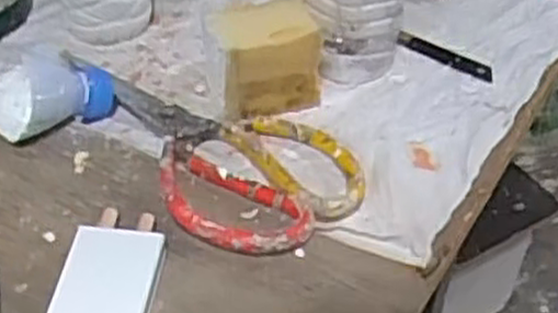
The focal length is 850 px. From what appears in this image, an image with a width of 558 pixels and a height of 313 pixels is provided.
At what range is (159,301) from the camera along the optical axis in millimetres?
431

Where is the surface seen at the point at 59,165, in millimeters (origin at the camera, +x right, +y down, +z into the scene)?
(-129, 6, 499)

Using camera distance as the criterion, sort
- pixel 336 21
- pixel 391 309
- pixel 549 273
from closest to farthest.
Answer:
pixel 391 309
pixel 336 21
pixel 549 273

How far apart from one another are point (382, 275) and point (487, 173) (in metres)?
0.117

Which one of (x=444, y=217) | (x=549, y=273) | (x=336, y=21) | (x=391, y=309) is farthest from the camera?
(x=549, y=273)

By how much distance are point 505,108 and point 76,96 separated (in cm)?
27.6

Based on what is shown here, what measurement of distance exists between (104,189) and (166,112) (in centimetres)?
7.0

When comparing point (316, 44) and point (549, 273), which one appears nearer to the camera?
point (316, 44)

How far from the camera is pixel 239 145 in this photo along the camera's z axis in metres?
0.519

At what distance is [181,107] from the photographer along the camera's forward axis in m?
0.533

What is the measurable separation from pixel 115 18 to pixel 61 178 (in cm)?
13.2

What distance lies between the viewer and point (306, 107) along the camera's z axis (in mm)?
545

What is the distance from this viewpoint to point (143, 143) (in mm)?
526

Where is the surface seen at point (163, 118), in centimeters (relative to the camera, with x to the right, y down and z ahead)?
(-7.1, -2.3, 52.5)

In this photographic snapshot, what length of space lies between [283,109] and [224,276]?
138 mm

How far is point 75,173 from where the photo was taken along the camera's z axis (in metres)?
0.496

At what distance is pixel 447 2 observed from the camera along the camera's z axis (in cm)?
63.8

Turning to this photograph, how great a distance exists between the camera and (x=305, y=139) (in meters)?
0.533

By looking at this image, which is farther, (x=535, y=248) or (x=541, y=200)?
(x=535, y=248)

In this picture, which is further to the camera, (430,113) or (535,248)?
(535,248)

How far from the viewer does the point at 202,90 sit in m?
0.561

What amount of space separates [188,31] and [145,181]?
0.151 m

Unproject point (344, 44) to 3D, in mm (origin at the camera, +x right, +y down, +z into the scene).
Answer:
(43, -73, 553)
